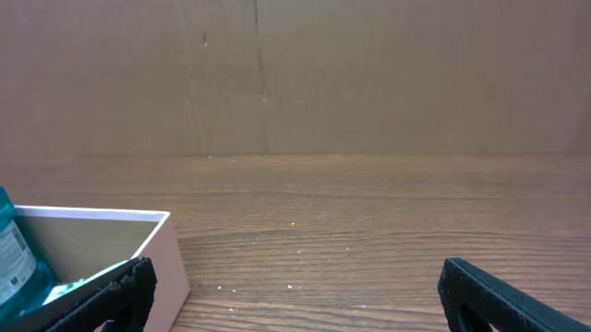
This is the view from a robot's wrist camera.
Input: Is the bottle left or right of the gripper, and by how much? Answer in inches. Roughly is fine. Say it as you would aloud.
Output: Left ten inches.
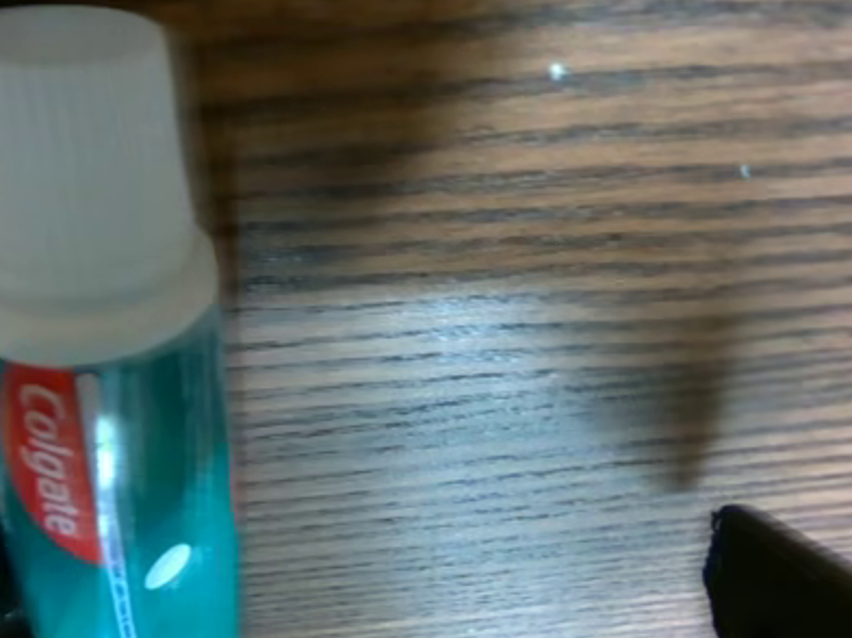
Input: Is the bottle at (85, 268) left or right of the gripper, and by how much? Answer in inches. Roughly is fine. Say it as you would aloud.
Output: Left one inch.
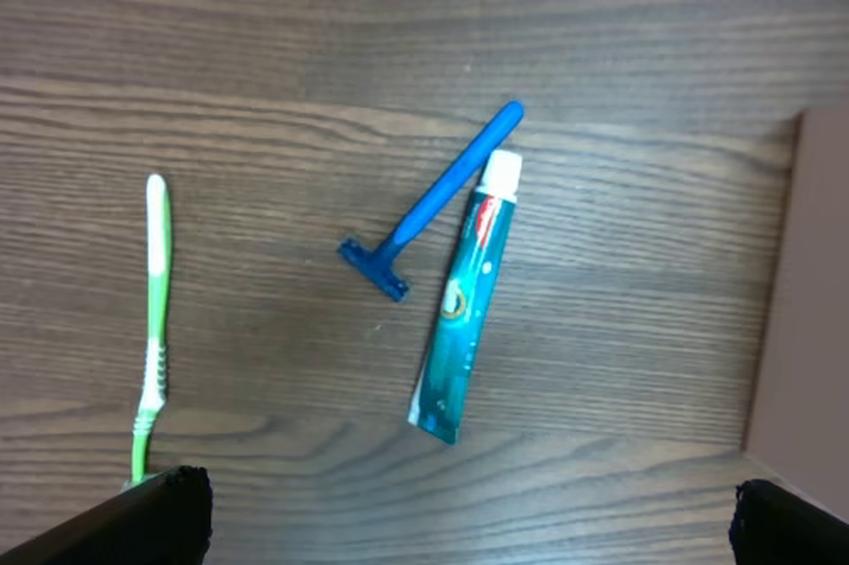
Input: Is the green toothbrush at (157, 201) left or right of the gripper, and by how much? Answer in inches. Roughly is fine. Say it as you would aloud.
Output: Left six inches.
